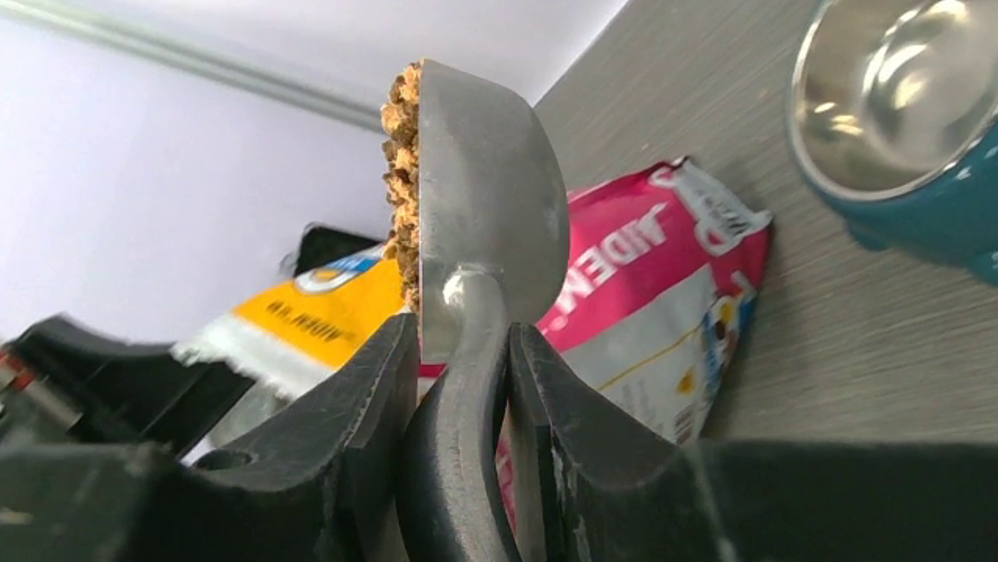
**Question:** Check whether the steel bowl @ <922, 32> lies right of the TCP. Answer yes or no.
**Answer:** Yes.

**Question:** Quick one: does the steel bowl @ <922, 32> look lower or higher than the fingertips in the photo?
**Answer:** Higher.

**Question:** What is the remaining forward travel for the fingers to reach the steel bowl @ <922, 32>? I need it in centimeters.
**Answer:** Roughly 19.6 centimeters.

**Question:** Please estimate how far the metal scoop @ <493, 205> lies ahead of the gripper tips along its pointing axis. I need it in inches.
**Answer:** Roughly 1.3 inches.

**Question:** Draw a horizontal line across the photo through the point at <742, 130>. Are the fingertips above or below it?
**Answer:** Below.

